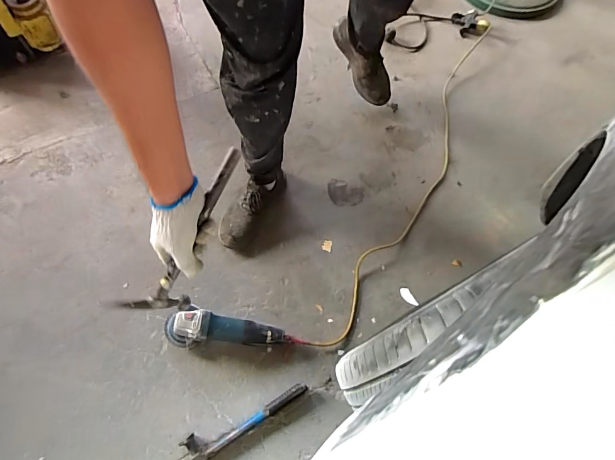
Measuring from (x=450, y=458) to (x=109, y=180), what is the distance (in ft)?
3.342

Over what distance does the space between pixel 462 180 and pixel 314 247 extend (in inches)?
19.58

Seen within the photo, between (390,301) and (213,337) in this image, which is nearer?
(213,337)

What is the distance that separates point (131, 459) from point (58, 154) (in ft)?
2.787

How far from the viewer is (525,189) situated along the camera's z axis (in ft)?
3.745

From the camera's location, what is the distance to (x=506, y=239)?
3.503 feet

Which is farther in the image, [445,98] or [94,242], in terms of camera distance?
[445,98]

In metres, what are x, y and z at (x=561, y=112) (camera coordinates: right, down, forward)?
(0.807, -0.373, 1.289)

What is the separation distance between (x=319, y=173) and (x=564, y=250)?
0.828m

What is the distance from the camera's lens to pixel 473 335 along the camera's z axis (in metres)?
0.329

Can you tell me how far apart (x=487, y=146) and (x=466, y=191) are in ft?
0.602

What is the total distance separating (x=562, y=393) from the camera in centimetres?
47.6

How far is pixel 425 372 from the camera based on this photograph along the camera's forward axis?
0.347 meters

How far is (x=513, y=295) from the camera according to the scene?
325 mm

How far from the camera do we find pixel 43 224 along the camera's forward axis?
0.957 m

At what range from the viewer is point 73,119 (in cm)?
109.0

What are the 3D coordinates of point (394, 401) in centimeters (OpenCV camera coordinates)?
(7.9, 16.0, 35.0)

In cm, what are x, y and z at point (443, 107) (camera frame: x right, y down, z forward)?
(43.2, -39.3, 126.1)

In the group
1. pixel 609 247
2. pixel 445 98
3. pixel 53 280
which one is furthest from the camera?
pixel 445 98

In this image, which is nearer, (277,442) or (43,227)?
(277,442)

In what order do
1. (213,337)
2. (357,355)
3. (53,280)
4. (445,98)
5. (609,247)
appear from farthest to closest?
1. (445,98)
2. (53,280)
3. (213,337)
4. (357,355)
5. (609,247)

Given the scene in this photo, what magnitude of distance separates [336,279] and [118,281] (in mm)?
559

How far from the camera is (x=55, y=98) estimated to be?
1110 millimetres
